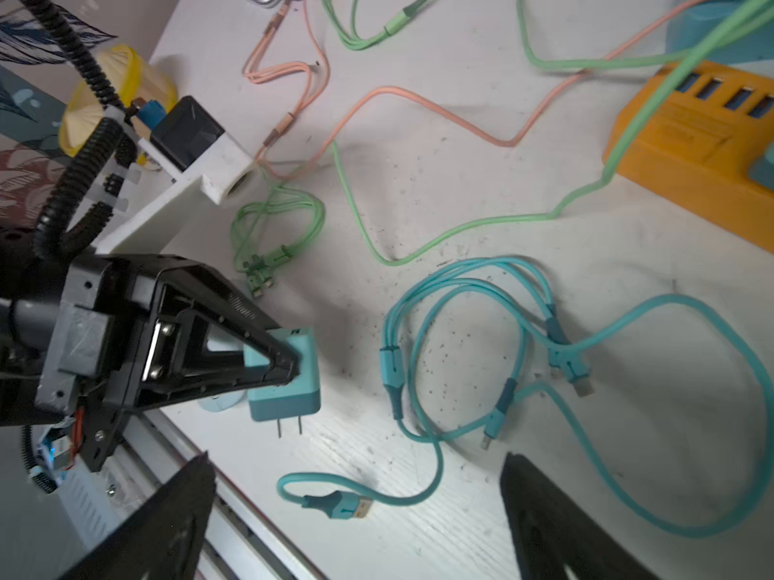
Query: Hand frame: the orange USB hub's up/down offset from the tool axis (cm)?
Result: Up by 8.7 centimetres
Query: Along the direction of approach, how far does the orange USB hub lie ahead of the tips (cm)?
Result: 11.0 centimetres
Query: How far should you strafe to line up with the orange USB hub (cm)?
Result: Right by 17.3 centimetres
